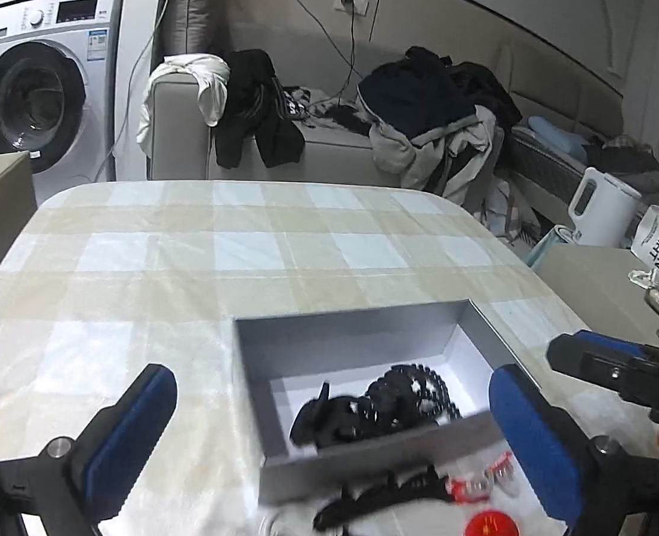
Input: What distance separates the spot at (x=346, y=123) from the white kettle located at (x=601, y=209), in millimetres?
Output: 937mm
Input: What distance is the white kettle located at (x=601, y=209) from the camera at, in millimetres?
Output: 788mm
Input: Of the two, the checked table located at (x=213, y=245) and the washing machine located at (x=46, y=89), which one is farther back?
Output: The washing machine
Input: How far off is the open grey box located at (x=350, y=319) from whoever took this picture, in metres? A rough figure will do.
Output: 0.25m
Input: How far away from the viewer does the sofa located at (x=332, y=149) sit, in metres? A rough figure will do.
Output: 1.16m
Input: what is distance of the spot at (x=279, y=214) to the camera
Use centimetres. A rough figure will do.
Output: 48cm
